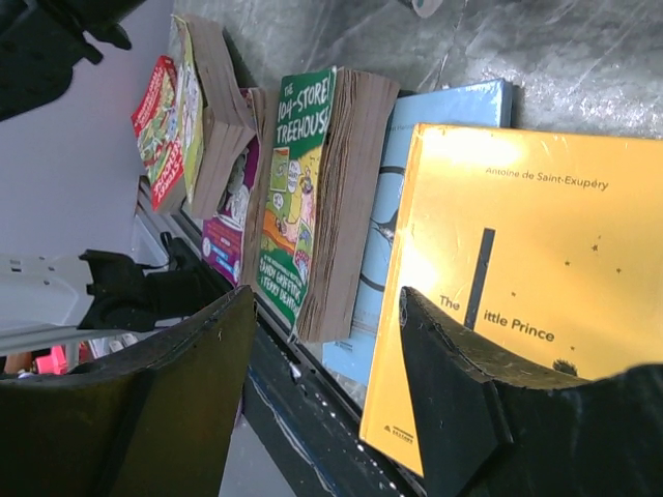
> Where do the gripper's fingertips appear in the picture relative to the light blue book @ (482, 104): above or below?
below
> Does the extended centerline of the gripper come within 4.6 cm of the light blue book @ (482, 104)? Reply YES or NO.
NO
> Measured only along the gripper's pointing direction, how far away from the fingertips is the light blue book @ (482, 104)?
13 cm
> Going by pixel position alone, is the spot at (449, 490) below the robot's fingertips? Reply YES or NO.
YES
